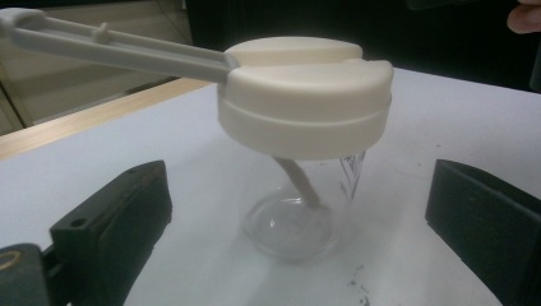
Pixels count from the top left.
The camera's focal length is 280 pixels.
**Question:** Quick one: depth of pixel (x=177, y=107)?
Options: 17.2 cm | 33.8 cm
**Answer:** 33.8 cm

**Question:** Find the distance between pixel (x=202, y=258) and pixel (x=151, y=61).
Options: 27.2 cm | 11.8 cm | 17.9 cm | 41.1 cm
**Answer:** 11.8 cm

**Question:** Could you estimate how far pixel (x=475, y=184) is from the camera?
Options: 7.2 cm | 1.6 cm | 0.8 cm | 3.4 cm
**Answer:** 7.2 cm

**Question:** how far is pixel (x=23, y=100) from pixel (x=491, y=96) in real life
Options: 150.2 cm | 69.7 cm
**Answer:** 150.2 cm

